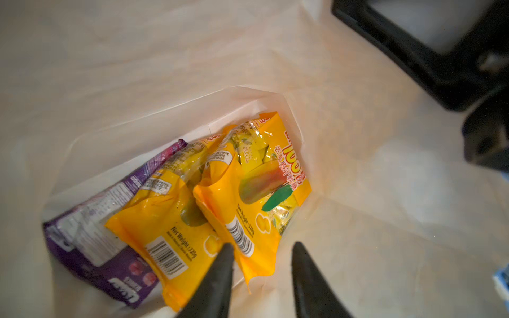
If the orange-yellow candy packet @ [253, 187] is struck on the side facing away from the purple packet @ [98, 257], which way does it get knocked from the camera's view, right or left?
=> Left.
If the purple packet @ [98, 257] were pushed to the left in the image, would it end up nearer the photo's centre?
=> No.
